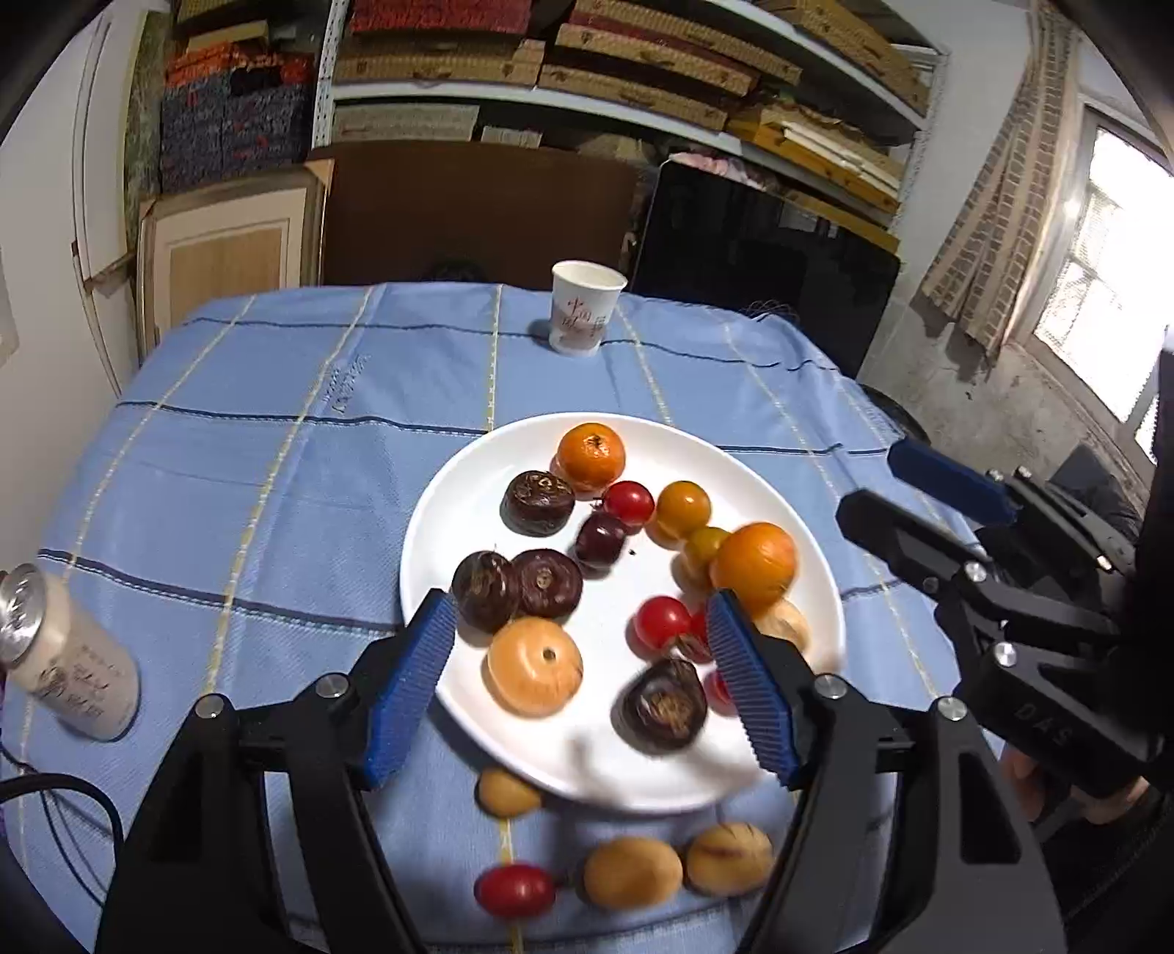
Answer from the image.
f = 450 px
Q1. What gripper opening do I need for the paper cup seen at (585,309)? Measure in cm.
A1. 6.2 cm

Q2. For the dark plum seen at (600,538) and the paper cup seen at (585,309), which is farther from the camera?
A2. The paper cup

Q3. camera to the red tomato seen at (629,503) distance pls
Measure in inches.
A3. 10.5 in

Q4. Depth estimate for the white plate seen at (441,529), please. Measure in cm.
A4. 23.0 cm

